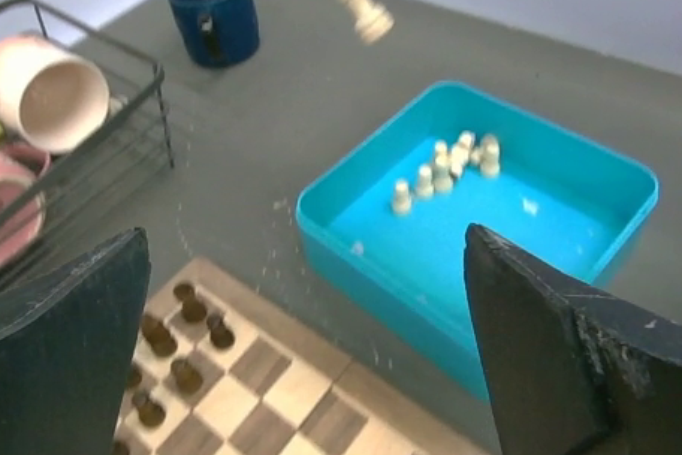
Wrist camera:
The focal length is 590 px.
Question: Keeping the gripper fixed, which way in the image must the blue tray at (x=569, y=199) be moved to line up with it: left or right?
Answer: left

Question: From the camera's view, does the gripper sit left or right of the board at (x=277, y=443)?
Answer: right

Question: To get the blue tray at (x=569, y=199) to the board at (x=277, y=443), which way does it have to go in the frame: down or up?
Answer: down

